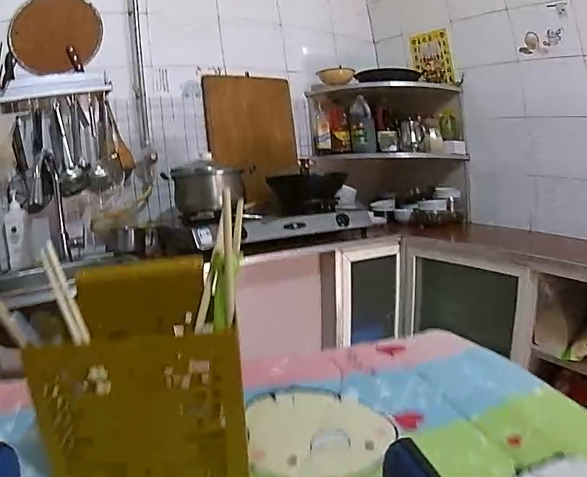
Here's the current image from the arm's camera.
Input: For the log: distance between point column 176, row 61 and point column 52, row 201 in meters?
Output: 0.77
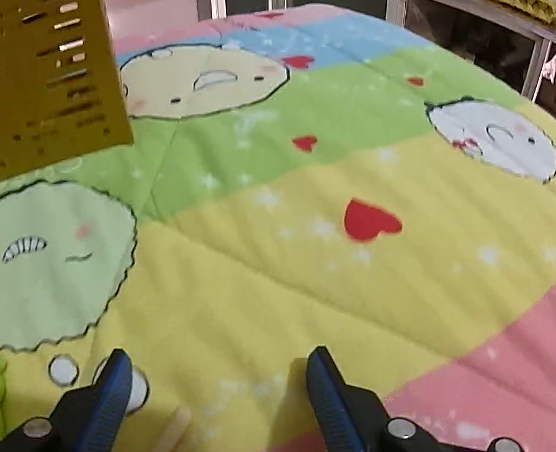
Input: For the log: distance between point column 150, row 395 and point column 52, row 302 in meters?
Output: 0.06
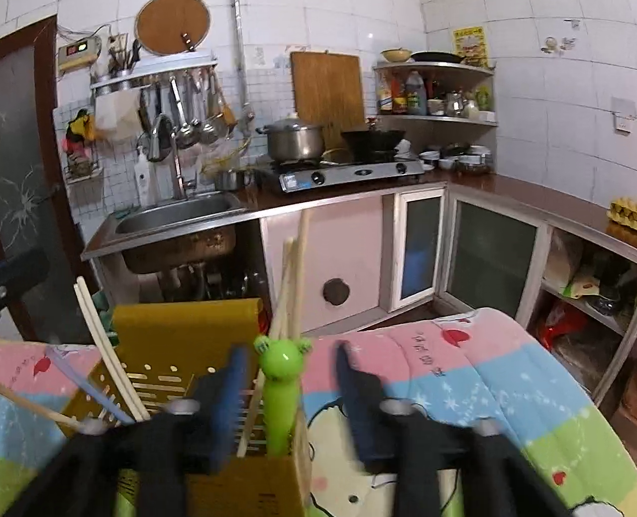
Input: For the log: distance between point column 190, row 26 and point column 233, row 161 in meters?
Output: 0.75
